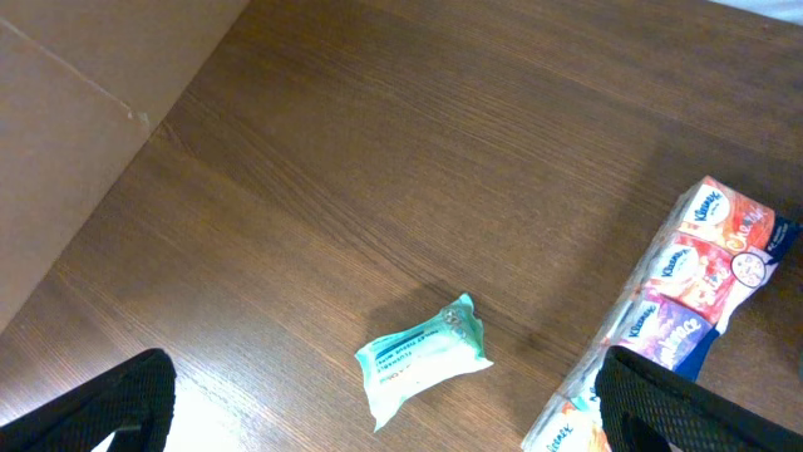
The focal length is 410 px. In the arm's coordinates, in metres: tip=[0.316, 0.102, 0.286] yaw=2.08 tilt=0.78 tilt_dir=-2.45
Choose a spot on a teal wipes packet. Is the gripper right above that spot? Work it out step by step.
Teal wipes packet: at (414, 358)
Where the gripper would land: (454, 361)
Error right in the image ≈ -0.033 m
Error up in the image ≈ 0.002 m
Image right, in the arm's axes = (cos(yaw), sin(yaw)) = (cos(2.08), sin(2.08)) = (-0.487, 0.873)
Image up, in the arm's axes = (-sin(yaw), cos(yaw)) = (-0.873, -0.487)
Move = error right * image right + error up * image up = -0.033 * (-0.487, 0.873) + 0.002 * (-0.873, -0.487) = (0.014, -0.030) m
Goal = tip + move = (0.316, 0.102) + (0.014, -0.030) = (0.330, 0.072) m
Length of the move = sqrt(0.014^2 + (-0.030)^2) = 0.033 m
Lined up (within 0.02 m)? 0.033 >= 0.02, so no
